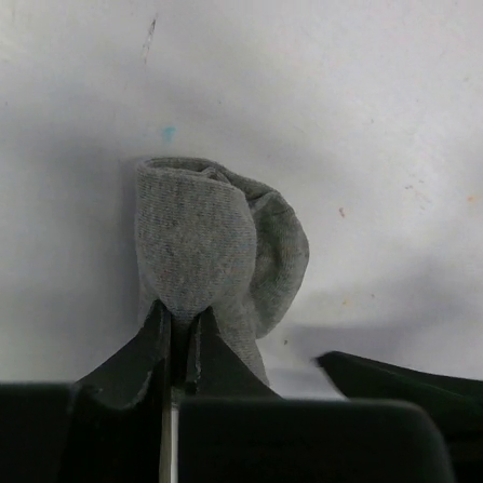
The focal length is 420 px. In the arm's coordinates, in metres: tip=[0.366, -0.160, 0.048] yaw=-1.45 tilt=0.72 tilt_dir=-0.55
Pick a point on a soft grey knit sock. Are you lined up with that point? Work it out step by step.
Soft grey knit sock: pixel (222, 242)
Spot straight below the gripper: (149, 277)
Error right in the image ≈ 0.009 m
Error up in the image ≈ 0.026 m
Image right, in the arm's axes = (cos(yaw), sin(yaw)) = (cos(-1.45), sin(-1.45)) = (0.121, -0.993)
Image up, in the arm's axes = (-sin(yaw), cos(yaw)) = (0.993, 0.121)
Move = error right × image right + error up × image up = 0.009 × (0.121, -0.993) + 0.026 × (0.993, 0.121) = (0.027, -0.006) m
Target = tip + move = (0.366, -0.160) + (0.027, -0.006) = (0.393, -0.166) m
Distance to move = √(0.027² + (-0.006)²) = 0.028 m
Lined up (within 0.02 m)? 0.028 ≥ 0.02, so no
